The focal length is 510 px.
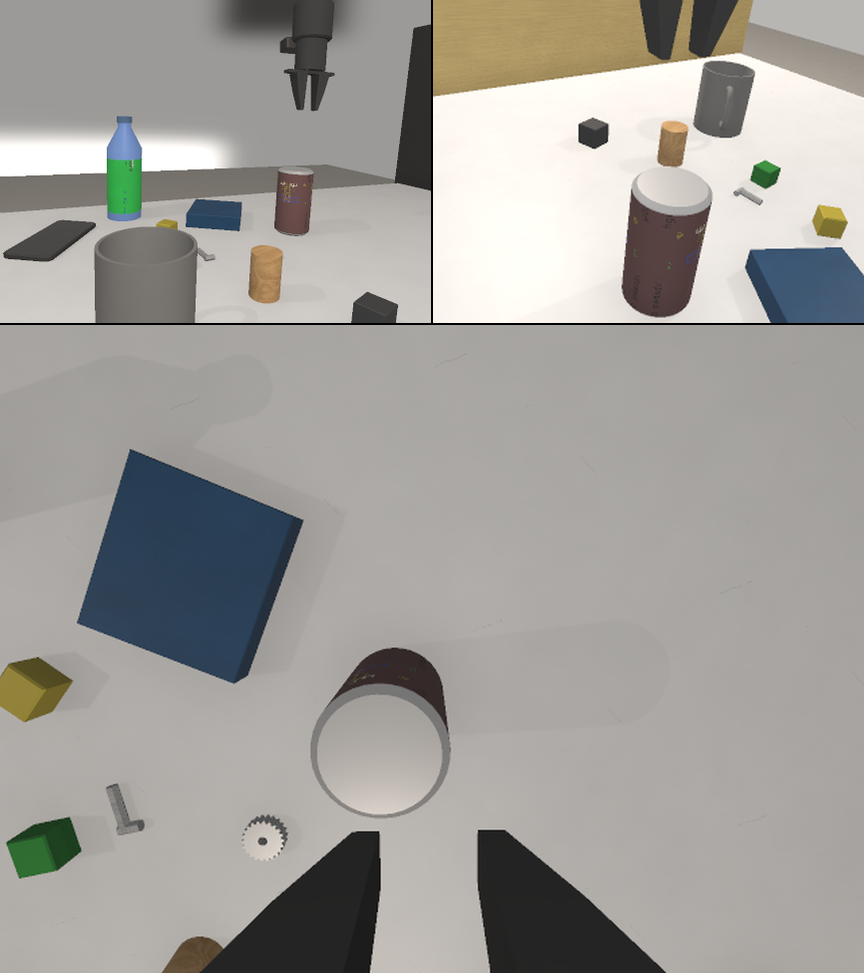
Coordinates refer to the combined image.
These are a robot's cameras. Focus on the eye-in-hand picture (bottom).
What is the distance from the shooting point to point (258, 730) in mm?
360

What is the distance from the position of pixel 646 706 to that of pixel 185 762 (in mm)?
328

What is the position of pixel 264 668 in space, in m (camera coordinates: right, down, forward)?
(-0.115, 0.014, 0.353)

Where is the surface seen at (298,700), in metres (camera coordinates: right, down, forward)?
(-0.093, 0.036, 0.357)

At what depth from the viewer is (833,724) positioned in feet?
1.19

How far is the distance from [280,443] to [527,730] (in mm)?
254

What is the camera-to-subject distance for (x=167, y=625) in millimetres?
321

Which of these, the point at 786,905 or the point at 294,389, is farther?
the point at 786,905

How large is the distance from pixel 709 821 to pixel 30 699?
1.546 ft

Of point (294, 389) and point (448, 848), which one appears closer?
point (294, 389)

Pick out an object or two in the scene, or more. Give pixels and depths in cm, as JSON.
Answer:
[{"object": "can", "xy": [384, 737], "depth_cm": 23.5}, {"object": "block", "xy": [31, 688], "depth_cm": 32.6}, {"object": "hex key", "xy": [121, 812], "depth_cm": 36.2}, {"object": "box", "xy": [187, 569], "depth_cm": 31.6}, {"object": "cube", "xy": [43, 848], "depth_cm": 34.3}, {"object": "gear", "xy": [264, 837], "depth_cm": 36.1}]

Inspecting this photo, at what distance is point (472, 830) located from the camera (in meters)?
0.37

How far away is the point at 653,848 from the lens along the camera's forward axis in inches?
14.79

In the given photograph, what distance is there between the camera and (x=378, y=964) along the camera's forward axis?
38.8 cm

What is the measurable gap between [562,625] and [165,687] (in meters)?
0.28

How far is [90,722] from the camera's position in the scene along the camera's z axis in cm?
35.8

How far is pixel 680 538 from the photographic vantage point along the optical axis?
1.124 feet

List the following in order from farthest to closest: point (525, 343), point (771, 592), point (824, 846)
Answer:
1. point (824, 846)
2. point (771, 592)
3. point (525, 343)
